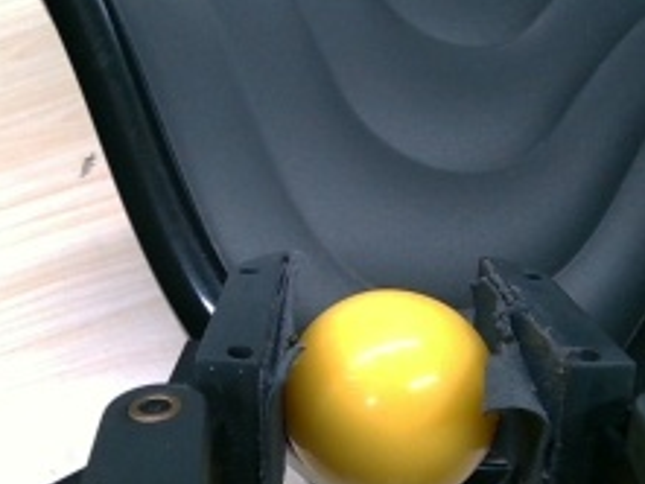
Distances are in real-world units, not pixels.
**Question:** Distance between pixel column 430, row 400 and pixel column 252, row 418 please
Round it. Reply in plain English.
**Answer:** 1 inch or so.

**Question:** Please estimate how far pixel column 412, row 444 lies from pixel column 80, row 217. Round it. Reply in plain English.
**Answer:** They're about 10 inches apart.

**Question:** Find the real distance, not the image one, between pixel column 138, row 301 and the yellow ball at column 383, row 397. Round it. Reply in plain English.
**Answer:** It's about 8 inches.

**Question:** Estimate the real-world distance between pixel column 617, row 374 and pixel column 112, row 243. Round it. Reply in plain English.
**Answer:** It's about 10 inches.

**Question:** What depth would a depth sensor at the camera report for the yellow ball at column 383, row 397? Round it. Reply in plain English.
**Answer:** That's 3 inches.

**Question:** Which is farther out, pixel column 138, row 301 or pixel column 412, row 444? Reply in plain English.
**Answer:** It would be pixel column 138, row 301.

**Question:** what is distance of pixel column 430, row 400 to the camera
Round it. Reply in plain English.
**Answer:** Somewhere near 3 inches.

